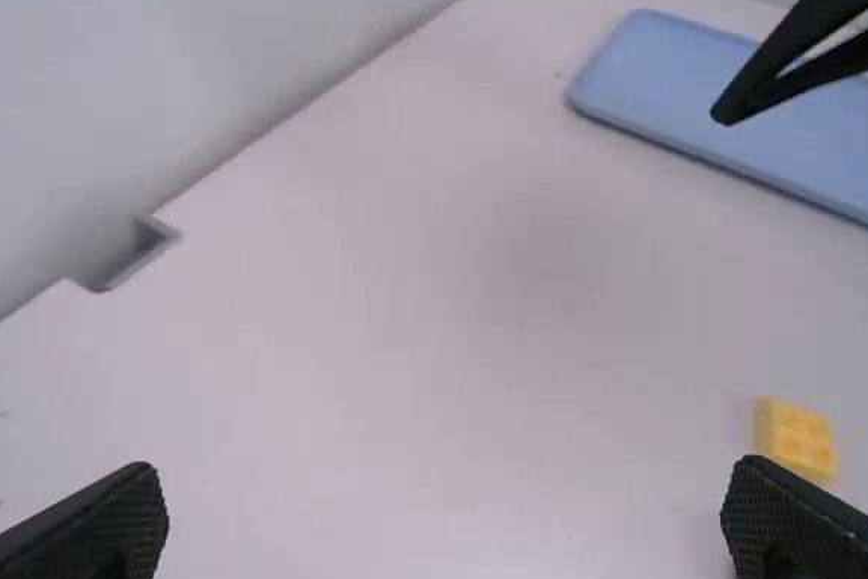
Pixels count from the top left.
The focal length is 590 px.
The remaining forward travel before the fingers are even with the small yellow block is 18 cm.
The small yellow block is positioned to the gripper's right.
